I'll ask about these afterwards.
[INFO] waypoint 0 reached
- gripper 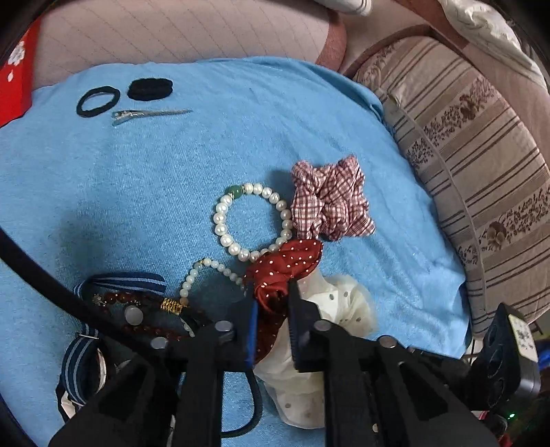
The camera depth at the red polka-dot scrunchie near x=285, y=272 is 0.124 m.
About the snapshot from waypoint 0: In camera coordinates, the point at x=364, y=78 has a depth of 0.385 m.
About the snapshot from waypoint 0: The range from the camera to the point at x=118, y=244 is 0.112 m.
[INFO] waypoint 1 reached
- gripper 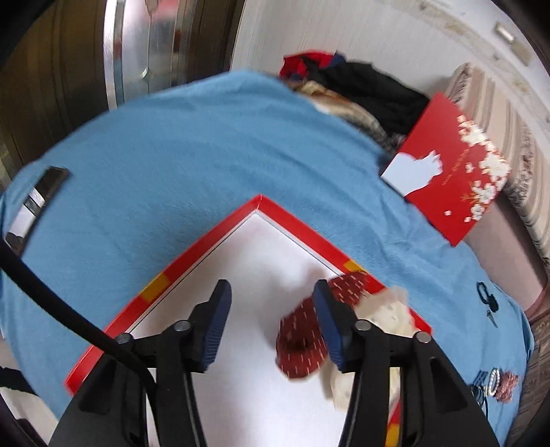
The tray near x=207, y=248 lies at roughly 0.184 m from the camera.
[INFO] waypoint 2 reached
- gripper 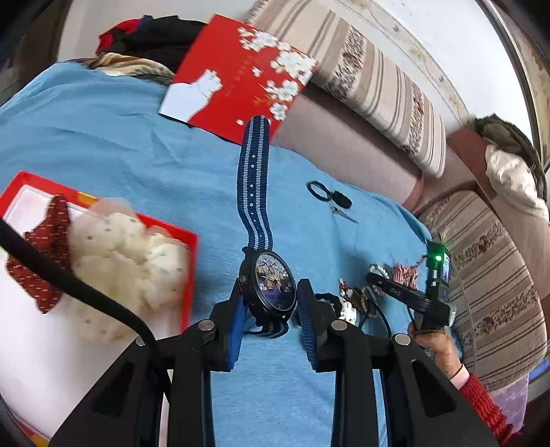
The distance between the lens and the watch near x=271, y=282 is 0.114 m.
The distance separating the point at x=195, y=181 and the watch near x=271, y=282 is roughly 0.214 m.
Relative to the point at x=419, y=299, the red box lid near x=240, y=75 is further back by 0.088 m.
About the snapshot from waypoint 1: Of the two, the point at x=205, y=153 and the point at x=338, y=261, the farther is the point at x=205, y=153.
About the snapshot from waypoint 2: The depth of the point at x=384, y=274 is 0.391 m.
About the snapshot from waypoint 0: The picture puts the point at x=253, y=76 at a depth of 0.261 m.
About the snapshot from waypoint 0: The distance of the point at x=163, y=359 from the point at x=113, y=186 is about 0.129 m.
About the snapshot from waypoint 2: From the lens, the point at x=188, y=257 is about 0.186 m away.
